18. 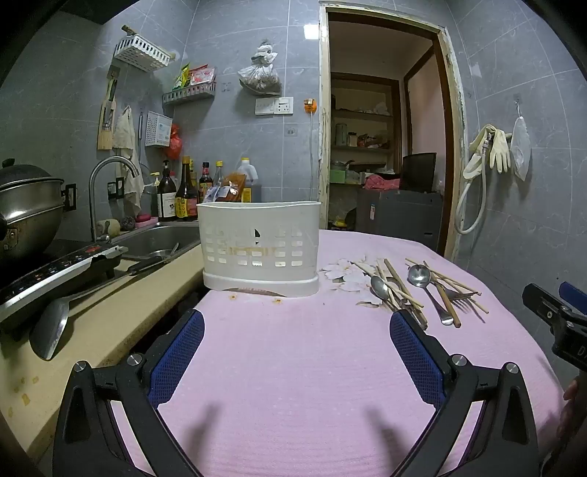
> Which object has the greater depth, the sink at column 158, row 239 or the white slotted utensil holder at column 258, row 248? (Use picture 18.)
Of the sink at column 158, row 239 and the white slotted utensil holder at column 258, row 248, the more distant from the viewpoint is the sink.
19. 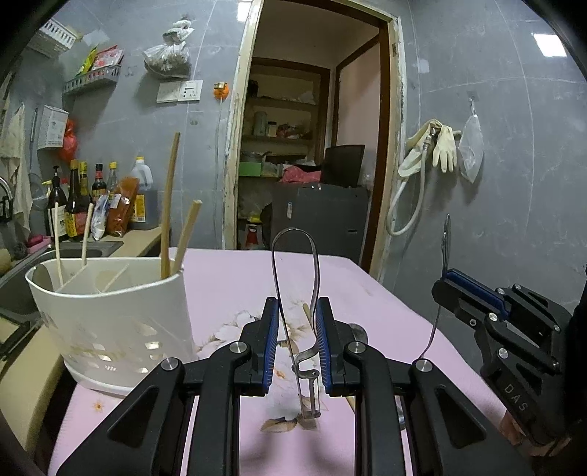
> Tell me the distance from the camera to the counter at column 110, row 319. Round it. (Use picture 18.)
The camera depth at the counter at column 110, row 319 is 21 centimeters.
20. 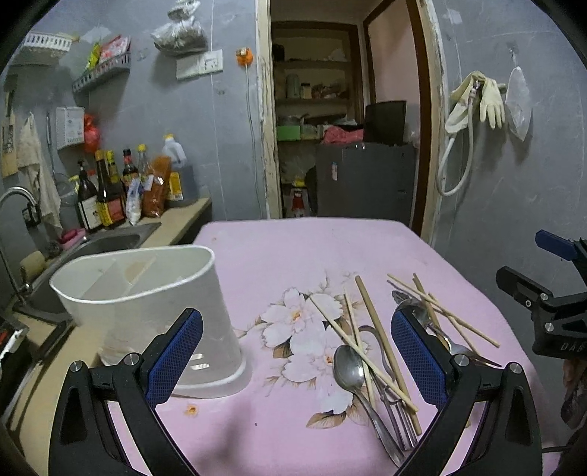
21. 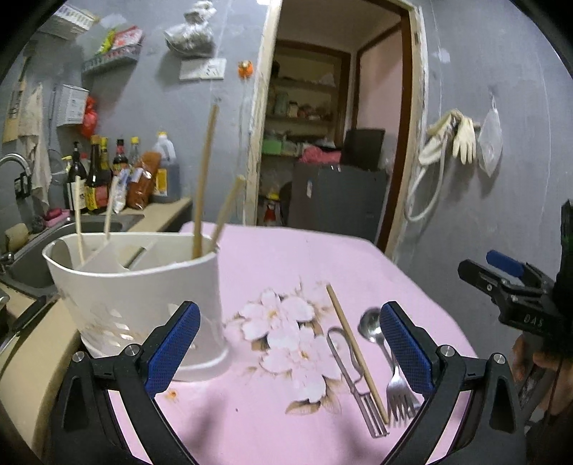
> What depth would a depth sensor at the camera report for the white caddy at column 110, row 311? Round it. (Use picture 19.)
In camera coordinates, the white caddy at column 110, row 311 has a depth of 11 centimeters.
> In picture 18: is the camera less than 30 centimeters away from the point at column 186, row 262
no
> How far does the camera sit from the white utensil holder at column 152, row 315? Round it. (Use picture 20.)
The white utensil holder at column 152, row 315 lies at roughly 12 centimeters from the camera.
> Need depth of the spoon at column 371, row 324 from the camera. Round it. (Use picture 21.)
The spoon at column 371, row 324 appears at a camera distance of 25 centimeters.
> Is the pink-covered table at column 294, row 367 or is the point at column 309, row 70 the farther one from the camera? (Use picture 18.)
Between the pink-covered table at column 294, row 367 and the point at column 309, row 70, the greater distance from the camera belongs to the point at column 309, row 70.
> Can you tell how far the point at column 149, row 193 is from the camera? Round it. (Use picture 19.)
Relative to the camera, the point at column 149, row 193 sits at a depth of 62 centimeters.
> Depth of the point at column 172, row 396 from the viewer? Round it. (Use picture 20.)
The distance from the camera to the point at column 172, row 396 is 16 centimeters.
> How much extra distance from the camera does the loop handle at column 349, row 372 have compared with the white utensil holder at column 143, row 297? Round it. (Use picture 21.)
Along the optical axis, the loop handle at column 349, row 372 is offset behind the white utensil holder at column 143, row 297 by 8 centimeters.
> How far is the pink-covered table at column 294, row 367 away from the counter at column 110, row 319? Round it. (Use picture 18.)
The pink-covered table at column 294, row 367 and the counter at column 110, row 319 sit about 24 centimeters from each other.
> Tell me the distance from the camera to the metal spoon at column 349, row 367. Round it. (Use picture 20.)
The camera depth at the metal spoon at column 349, row 367 is 19 centimeters.
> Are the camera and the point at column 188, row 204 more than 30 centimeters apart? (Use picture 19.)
yes
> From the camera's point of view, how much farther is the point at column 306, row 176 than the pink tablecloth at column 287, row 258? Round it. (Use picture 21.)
Compared with the pink tablecloth at column 287, row 258, the point at column 306, row 176 is farther from the lens by 94 centimeters.
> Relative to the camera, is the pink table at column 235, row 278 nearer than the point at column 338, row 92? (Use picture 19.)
yes
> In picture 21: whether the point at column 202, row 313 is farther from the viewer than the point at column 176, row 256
no
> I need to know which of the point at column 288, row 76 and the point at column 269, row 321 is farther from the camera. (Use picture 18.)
Looking at the point at column 288, row 76 and the point at column 269, row 321, the one further back is the point at column 288, row 76.
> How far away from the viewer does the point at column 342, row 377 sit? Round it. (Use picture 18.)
The camera depth at the point at column 342, row 377 is 17 centimeters.
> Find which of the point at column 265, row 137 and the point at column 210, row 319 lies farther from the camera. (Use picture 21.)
Between the point at column 265, row 137 and the point at column 210, row 319, the greater distance from the camera belongs to the point at column 265, row 137.
